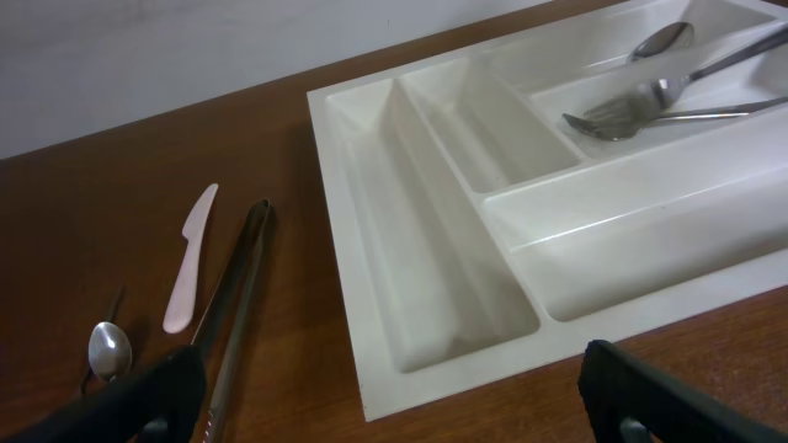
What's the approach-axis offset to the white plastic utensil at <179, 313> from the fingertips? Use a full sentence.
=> The approach-axis offset between the TCP and the white plastic utensil at <179, 313> is 164 mm.
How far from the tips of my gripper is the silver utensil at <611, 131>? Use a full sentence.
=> The distance from the fingertips to the silver utensil at <611, 131> is 333 mm.
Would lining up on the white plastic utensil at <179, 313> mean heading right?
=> Nope.
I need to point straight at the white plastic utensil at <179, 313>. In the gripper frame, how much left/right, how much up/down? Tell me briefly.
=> Shift 161 mm left and 118 mm down.
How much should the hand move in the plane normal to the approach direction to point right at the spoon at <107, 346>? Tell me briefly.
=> You'd move 196 mm left and 122 mm down.
